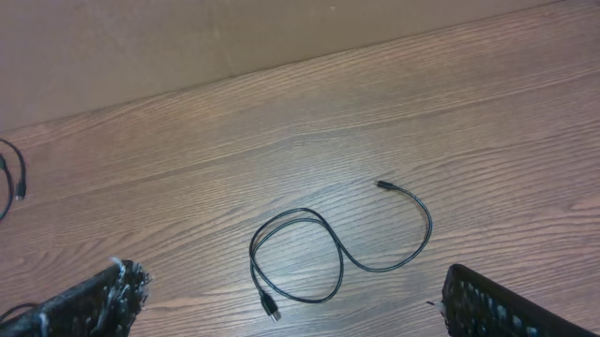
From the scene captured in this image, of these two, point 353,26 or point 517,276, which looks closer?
point 517,276

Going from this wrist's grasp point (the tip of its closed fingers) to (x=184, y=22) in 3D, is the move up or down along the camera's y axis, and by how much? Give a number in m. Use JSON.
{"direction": "up", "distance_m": 0.253}

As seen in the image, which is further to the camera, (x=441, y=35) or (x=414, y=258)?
(x=441, y=35)

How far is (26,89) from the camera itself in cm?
50.5

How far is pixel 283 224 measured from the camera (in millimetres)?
492

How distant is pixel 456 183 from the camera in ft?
1.61

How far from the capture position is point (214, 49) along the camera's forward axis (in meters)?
0.52

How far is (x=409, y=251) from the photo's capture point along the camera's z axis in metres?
0.46

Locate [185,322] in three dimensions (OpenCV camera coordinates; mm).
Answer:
(-169, 235, 456)

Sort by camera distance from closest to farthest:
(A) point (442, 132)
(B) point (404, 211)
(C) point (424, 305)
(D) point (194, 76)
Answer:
1. (C) point (424, 305)
2. (B) point (404, 211)
3. (A) point (442, 132)
4. (D) point (194, 76)

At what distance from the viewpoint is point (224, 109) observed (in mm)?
569

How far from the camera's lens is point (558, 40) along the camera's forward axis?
1.839 feet

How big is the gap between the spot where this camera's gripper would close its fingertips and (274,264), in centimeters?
39.7

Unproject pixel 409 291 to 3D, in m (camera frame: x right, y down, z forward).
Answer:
(0.165, 0.184, 0.446)

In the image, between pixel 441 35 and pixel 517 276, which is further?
pixel 441 35

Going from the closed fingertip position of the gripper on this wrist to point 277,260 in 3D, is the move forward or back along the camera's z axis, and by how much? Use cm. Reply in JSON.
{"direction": "forward", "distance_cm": 38.0}

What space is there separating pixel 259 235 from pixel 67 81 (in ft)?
1.36

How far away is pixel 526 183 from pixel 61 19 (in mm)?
725

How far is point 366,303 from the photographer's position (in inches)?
17.52

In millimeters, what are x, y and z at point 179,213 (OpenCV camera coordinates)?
(-198, 79, 511)

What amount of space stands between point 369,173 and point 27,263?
0.59 metres

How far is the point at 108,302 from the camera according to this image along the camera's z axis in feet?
0.25

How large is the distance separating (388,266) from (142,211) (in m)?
0.41

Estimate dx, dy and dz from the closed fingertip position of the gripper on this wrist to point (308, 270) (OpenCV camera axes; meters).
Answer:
(0.018, 0.123, 0.372)

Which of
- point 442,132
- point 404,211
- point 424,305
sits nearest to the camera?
point 424,305

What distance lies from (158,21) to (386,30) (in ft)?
1.28

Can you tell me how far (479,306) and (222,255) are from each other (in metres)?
0.45
